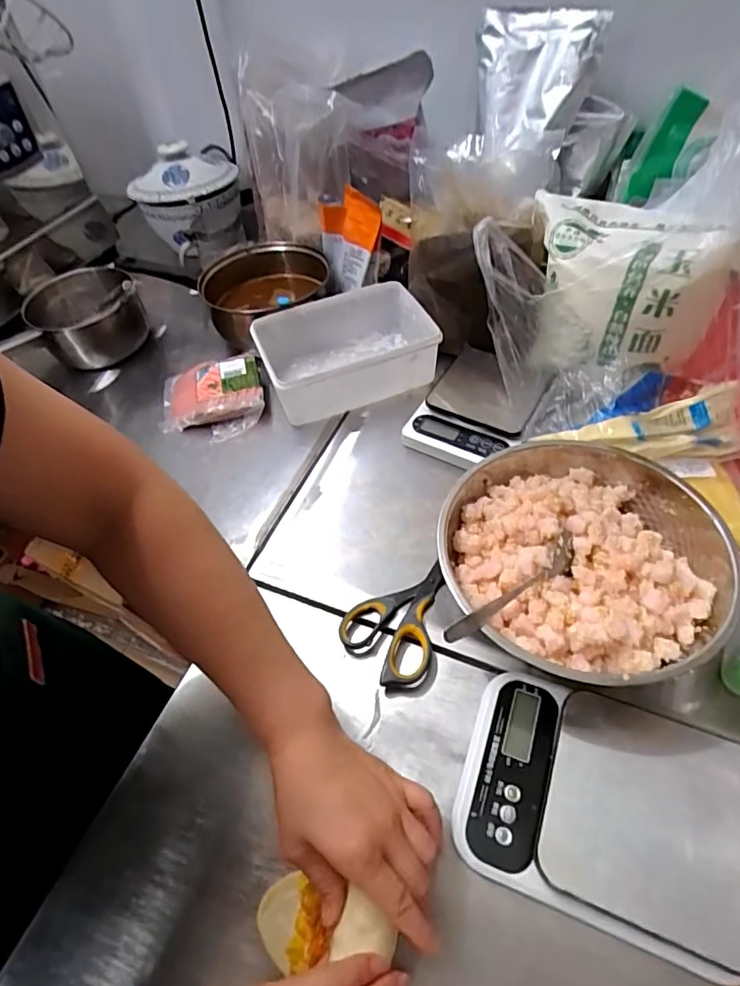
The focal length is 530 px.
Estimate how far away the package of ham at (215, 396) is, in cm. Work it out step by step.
Edge pixels: (163, 396), (265, 396)
Real size ≈ 13.6 cm
Apparent size = 265 - 163 = 102 px
Depth = focal length · real size / apparent size = 530 · 13.6 / 102 = 70.7 cm
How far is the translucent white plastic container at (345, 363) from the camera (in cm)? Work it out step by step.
Edge pixels: (269, 380), (437, 324)
Real size ≈ 23.5 cm
Apparent size = √((437 - 269)² + (380 - 324)²) = 177 px
Depth = focal length · real size / apparent size = 530 · 23.5 / 177 = 70.4 cm
